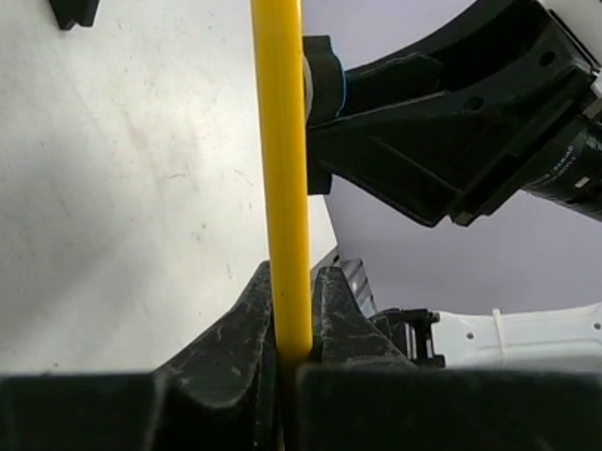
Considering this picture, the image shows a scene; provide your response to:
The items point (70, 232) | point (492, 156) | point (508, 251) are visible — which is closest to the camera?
point (492, 156)

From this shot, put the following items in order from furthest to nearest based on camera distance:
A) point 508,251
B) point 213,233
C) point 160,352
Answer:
point 508,251
point 213,233
point 160,352

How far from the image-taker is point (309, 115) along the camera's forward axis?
9.46 inches

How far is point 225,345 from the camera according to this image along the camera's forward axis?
9.3 centimetres

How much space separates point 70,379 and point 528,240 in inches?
33.50

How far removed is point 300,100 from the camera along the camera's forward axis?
74 millimetres

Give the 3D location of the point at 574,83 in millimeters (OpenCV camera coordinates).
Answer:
(109, -57, 223)

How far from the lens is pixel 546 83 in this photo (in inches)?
8.79

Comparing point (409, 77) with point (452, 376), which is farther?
point (409, 77)

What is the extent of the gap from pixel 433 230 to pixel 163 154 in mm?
482

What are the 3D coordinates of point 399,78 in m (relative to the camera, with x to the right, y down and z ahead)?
(0.046, -0.069, 0.270)

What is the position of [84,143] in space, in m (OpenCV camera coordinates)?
(-0.149, -0.057, 0.405)

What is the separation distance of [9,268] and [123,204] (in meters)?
0.113

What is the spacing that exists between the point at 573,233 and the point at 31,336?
0.708 metres

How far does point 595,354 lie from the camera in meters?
0.520

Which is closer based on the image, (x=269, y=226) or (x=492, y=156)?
(x=269, y=226)

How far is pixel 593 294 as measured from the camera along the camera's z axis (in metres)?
0.806

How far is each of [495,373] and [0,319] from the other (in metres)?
0.330

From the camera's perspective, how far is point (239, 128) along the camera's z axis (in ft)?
2.080

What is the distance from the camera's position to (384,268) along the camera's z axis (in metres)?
0.892

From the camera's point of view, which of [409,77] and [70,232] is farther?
[70,232]

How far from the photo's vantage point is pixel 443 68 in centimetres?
27.0
